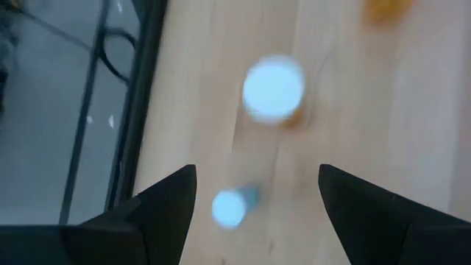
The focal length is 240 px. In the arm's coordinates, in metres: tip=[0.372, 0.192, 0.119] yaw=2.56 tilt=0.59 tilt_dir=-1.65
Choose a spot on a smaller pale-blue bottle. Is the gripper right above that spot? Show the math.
Smaller pale-blue bottle: pixel (229, 207)
Going straight down, the gripper lands at: (289, 174)
Gap right in the picture ≈ -0.038 m
Gap up in the picture ≈ -0.024 m
Picture right, in the arm's axes = (cos(yaw), sin(yaw)) = (cos(2.56), sin(2.56)) = (-0.836, 0.549)
Picture up, in the arm's axes = (-sin(yaw), cos(yaw)) = (-0.549, -0.836)
Move = gap right * picture right + gap up * picture up = -0.038 * (-0.836, 0.549) + (-0.024) * (-0.549, -0.836) = (0.045, -0.001) m
Goal = tip + move = (0.372, 0.192) + (0.045, -0.001) = (0.417, 0.191) m
Distance to move = sqrt(0.045^2 + (-0.001)^2) = 0.045 m
Lined up (within 0.02 m)? 0.045 >= 0.02, so no
